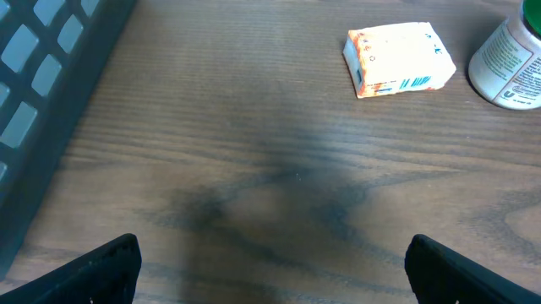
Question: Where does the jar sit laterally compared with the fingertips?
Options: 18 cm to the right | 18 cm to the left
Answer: 18 cm to the right

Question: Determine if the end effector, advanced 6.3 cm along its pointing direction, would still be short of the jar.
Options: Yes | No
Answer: Yes

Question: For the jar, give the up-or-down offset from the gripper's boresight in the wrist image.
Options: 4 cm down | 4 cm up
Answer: 4 cm up

